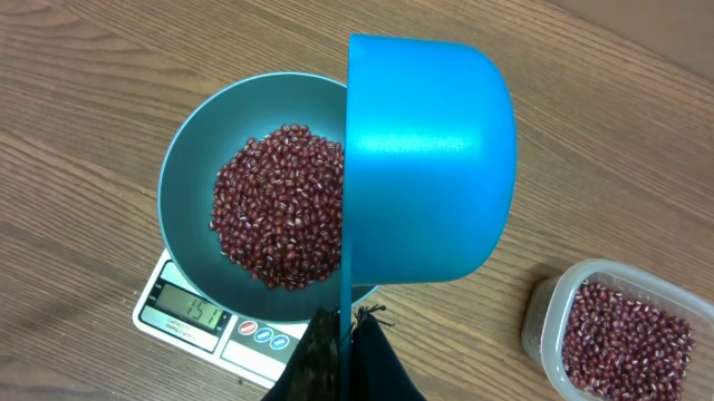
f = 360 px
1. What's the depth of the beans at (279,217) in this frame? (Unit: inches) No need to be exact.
Approx. 11 in
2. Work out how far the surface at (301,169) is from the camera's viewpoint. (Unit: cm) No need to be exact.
Approx. 29 cm
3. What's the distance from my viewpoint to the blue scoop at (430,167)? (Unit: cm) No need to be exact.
Approx. 9 cm
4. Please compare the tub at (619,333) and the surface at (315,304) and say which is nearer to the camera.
The surface at (315,304)
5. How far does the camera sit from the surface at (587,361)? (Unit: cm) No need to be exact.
Approx. 31 cm
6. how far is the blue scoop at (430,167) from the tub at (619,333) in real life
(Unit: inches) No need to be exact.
Approx. 13 in
